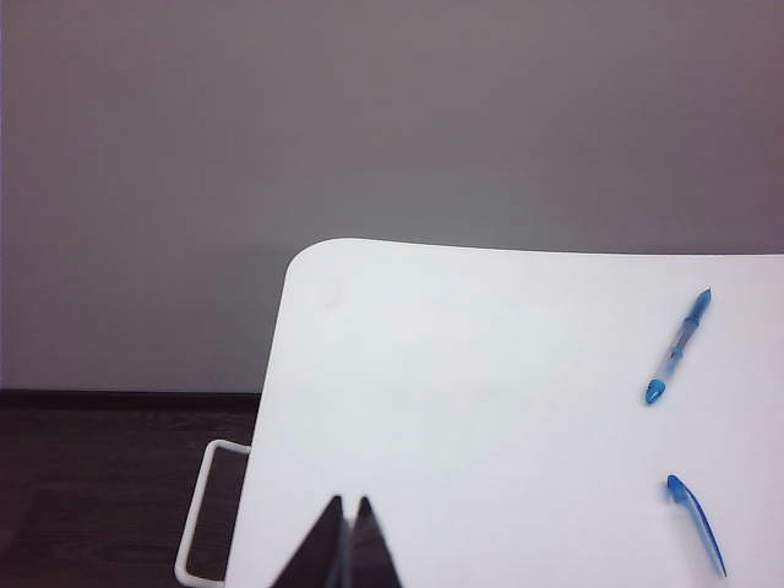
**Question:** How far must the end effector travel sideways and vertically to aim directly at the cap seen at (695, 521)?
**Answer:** right by 160 millimetres, down by 165 millimetres

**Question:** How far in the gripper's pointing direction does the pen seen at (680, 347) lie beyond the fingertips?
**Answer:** approx. 259 millimetres

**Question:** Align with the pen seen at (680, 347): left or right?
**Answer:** right

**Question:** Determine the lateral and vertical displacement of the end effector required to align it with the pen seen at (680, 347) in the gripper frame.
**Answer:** right by 200 millimetres, down by 140 millimetres

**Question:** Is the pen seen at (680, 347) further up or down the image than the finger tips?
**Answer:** up

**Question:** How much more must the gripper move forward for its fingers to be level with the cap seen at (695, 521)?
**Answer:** approx. 134 millimetres

